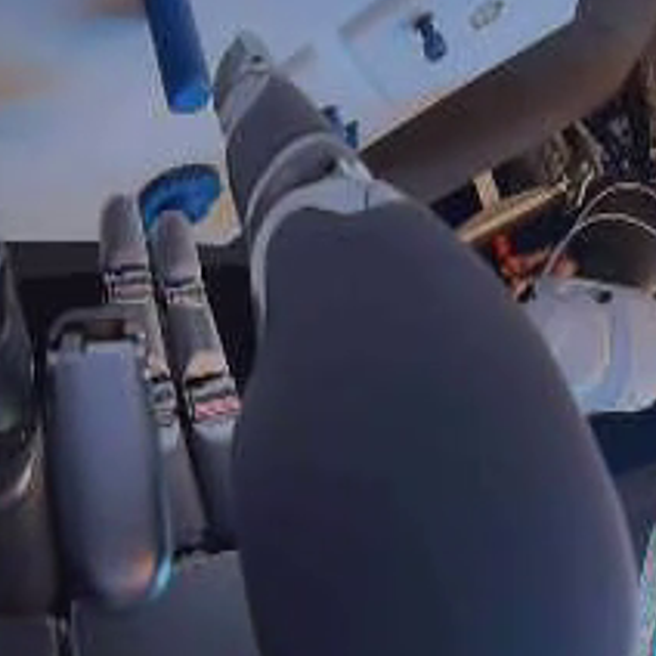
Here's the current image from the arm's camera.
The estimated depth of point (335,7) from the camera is 181 millimeters.
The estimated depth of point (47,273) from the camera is 321 millimeters.
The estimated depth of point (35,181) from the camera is 187 millimeters.
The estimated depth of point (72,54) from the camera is 130 millimeters.
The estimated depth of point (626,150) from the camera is 613 millimeters.
